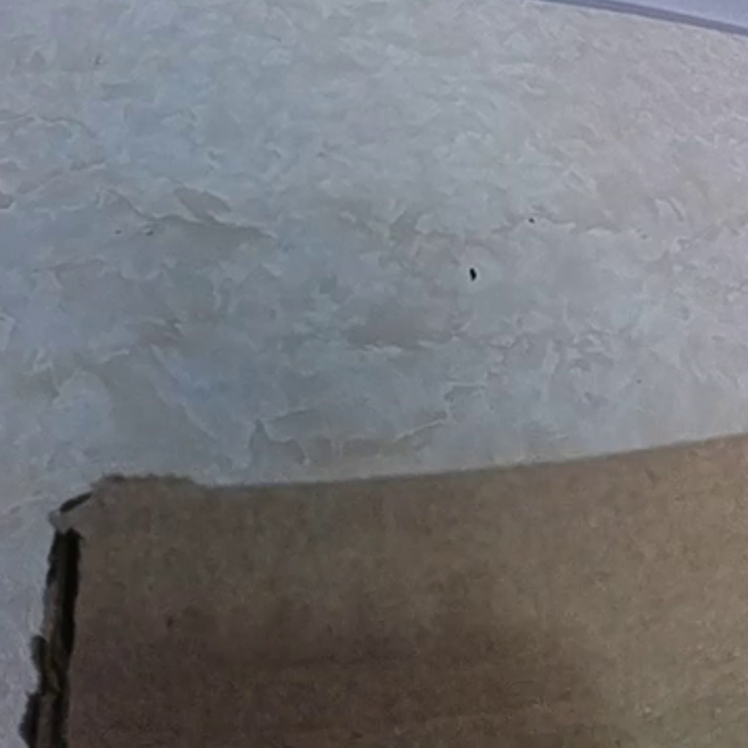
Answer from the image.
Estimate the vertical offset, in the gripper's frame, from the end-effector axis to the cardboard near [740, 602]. 150 mm down.
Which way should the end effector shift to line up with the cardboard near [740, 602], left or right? Right.
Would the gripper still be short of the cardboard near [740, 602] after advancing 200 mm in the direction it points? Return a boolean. False
